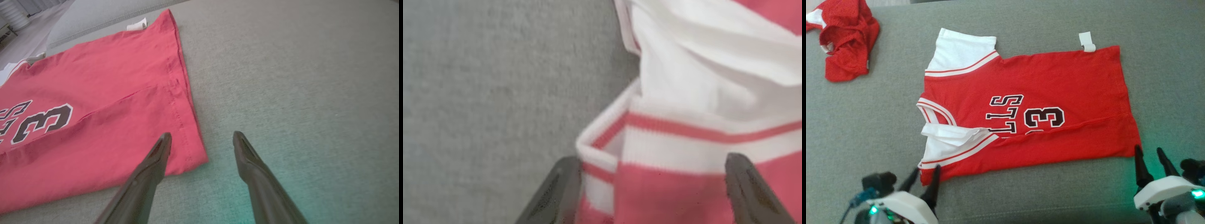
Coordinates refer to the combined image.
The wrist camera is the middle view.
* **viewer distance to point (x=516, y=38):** 14.7 cm
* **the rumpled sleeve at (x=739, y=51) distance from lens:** 13.6 cm
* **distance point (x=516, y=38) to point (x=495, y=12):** 1.3 cm
